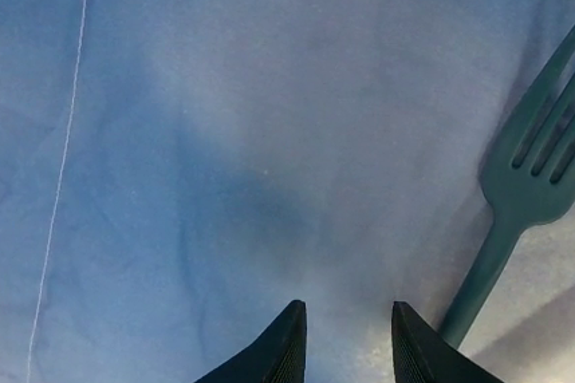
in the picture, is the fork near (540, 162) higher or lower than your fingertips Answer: higher
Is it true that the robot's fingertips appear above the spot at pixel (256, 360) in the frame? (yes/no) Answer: yes
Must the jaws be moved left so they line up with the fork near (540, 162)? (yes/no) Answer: no
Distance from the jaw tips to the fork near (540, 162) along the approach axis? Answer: approximately 1.2 centimeters
